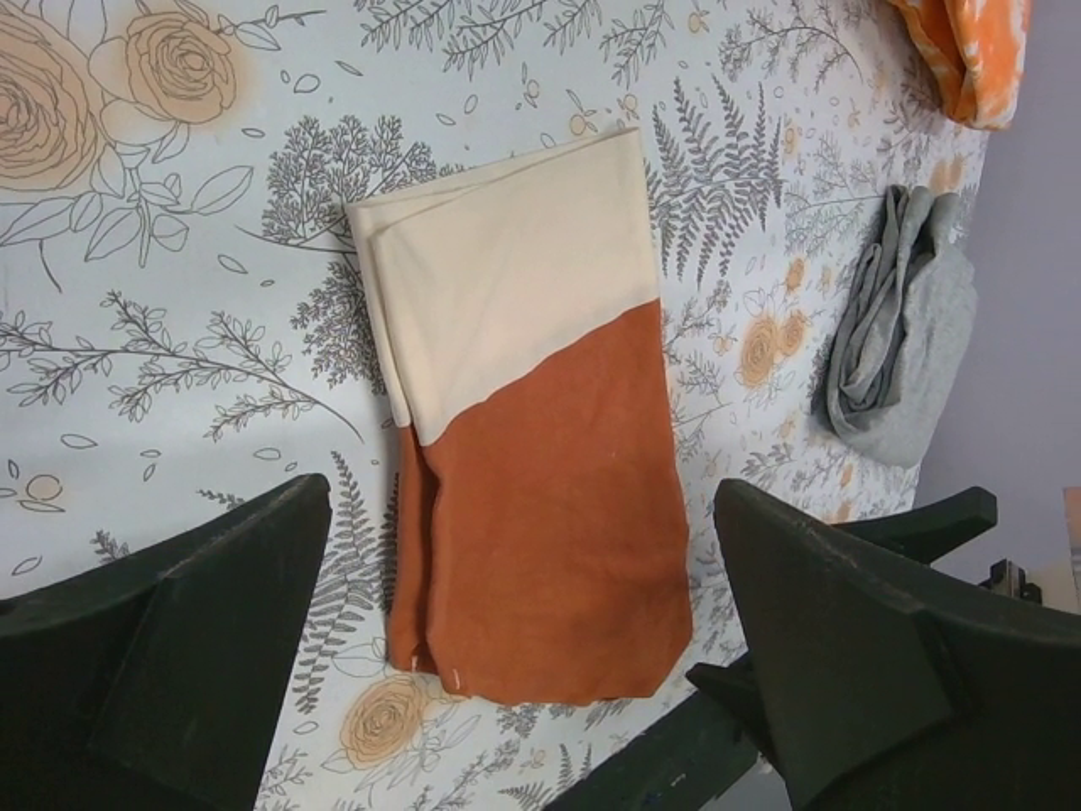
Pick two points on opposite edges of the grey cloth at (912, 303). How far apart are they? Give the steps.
Actual span ≈ 19.5 cm
Endpoints: (866, 453), (946, 195)
Span in pixels = √((946 - 866)² + (453 - 195)²) = 270 px
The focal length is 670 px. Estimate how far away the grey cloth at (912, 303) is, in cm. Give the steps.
Depth = focal length · actual span / span in pixels = 670 · 19.5 / 270 = 48.4 cm
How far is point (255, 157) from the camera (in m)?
0.19
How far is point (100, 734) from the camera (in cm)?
7.1
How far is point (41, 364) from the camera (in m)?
0.16
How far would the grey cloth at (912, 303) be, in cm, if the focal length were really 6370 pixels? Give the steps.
Depth = focal length · actual span / span in pixels = 6370 · 19.5 / 270 = 460.1 cm
